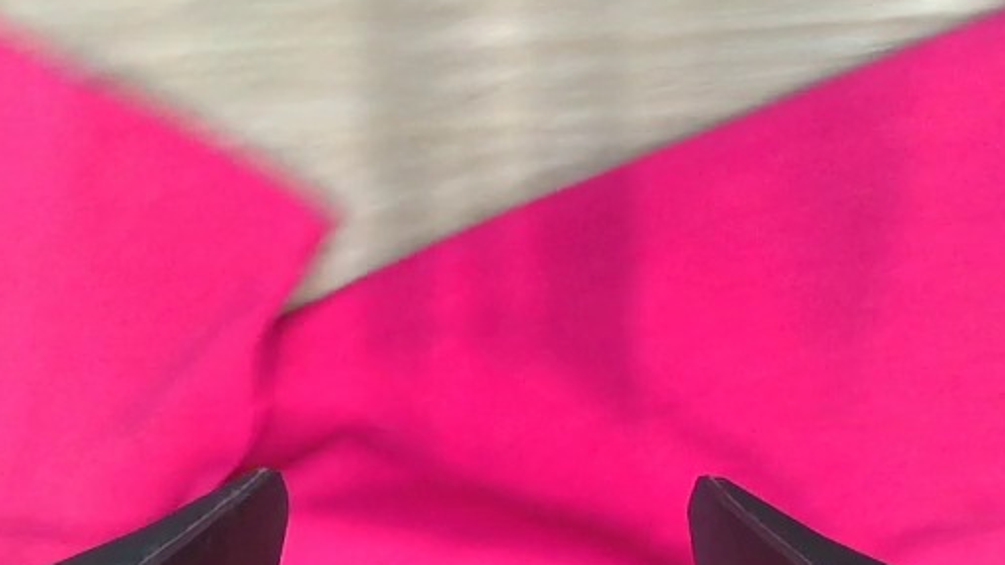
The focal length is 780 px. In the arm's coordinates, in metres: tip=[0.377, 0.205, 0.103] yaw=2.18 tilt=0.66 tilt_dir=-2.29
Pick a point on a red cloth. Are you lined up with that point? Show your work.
Red cloth: at (846, 303)
Where the gripper would land if lowered vertically: (537, 397)
Offset right in the image ~ 0.084 m
Offset up in the image ~ 0.031 m
Image right, in the arm's axes = (cos(yaw), sin(yaw)) = (cos(2.18), sin(2.18)) = (-0.572, 0.820)
Image up, in the arm's axes = (-sin(yaw), cos(yaw)) = (-0.820, -0.572)
Move = offset right * image right + offset up * image up = 0.084 * (-0.572, 0.820) + 0.031 * (-0.820, -0.572) = (-0.073, 0.051) m
New position = tip + move = (0.377, 0.205) + (-0.073, 0.051) = (0.304, 0.256) m
Distance to move = sqrt((-0.073)**2 + 0.051**2) = 0.089 m
Lined up (within 0.02 m)? 0.089 >= 0.02, so no
